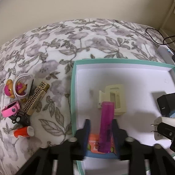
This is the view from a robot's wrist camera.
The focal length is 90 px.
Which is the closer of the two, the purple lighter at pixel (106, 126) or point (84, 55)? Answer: the purple lighter at pixel (106, 126)
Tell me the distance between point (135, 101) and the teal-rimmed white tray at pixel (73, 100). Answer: around 12.4 centimetres
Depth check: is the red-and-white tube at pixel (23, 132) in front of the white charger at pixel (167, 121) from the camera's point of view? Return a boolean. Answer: false
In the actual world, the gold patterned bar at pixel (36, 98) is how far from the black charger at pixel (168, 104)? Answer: around 27.2 centimetres
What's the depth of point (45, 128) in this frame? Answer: around 16.2 centimetres
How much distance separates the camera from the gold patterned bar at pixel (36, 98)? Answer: around 17.6 centimetres
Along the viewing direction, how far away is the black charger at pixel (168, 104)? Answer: around 13.8 centimetres
